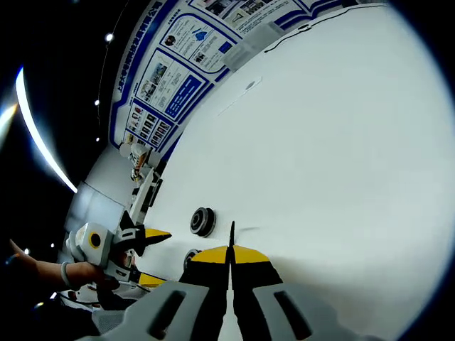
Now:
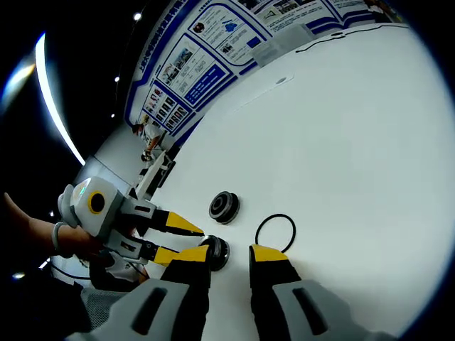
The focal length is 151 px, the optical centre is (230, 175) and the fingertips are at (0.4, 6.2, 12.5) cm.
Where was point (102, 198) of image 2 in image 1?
[98, 236]
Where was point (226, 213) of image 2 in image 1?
[204, 227]
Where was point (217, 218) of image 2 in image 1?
[197, 233]
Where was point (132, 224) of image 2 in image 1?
[125, 251]
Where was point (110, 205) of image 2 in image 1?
[105, 240]
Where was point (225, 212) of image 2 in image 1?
[203, 226]
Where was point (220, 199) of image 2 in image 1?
[197, 216]
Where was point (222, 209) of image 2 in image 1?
[199, 224]
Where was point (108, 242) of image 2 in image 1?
[107, 270]
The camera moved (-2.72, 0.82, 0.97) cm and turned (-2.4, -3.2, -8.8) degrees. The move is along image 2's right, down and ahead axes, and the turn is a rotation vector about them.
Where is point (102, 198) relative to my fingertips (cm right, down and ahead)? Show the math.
Same point in image 1: (98, 236)
Lens distortion: too large to triangulate
Depth ≈ 13.4 cm
Right of the camera ≈ -15.6 cm
Down from the camera ≈ 2.8 cm
Offset = (right, down, depth) - fingertips = (-15.6, 2.8, 13.4) - (0.4, 6.2, 12.5) = (-16.0, -3.4, 0.9) cm
Between the fingers? no
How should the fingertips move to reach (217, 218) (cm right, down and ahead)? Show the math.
Same point in image 1: (197, 233)
Lens distortion: too large to triangulate
Depth ≈ 18.5 cm
Right of the camera = (x - centre x) × depth / focal length = (217 - 230) × 18.5 / 151 = -1.6 cm
Down from the camera = (y - centre y) × depth / focal length = (218 - 175) × 18.5 / 151 = 5.3 cm
Offset = (right, down, depth) - fingertips = (-1.6, 5.3, 18.5) - (0.4, 6.2, 12.5) = (-2.0, -0.9, 6.0) cm
Between the fingers? no
